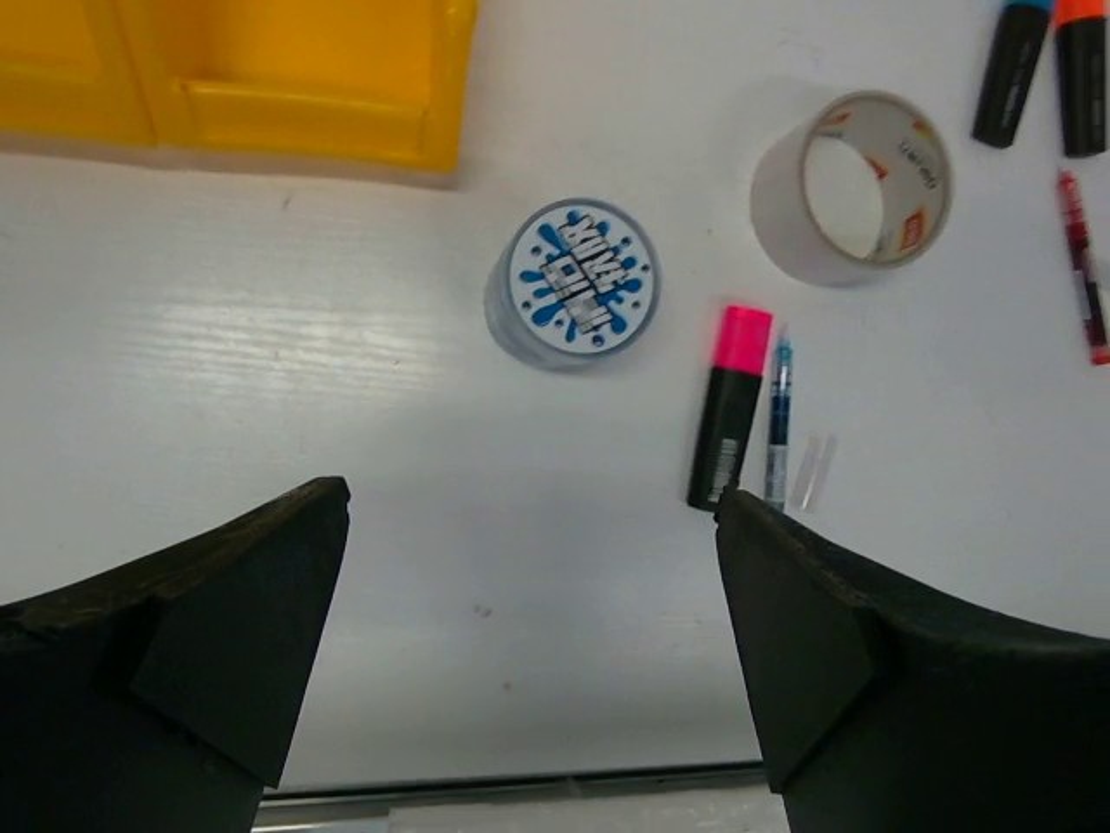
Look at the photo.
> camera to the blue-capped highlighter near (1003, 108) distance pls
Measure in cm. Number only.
37.1
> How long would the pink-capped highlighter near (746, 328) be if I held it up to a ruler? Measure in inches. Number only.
4.1
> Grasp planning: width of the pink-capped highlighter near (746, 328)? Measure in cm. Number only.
2.4
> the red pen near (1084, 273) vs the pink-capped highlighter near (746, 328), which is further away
red pen
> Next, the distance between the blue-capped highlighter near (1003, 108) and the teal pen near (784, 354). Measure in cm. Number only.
18.7
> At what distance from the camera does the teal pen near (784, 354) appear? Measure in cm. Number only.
35.6
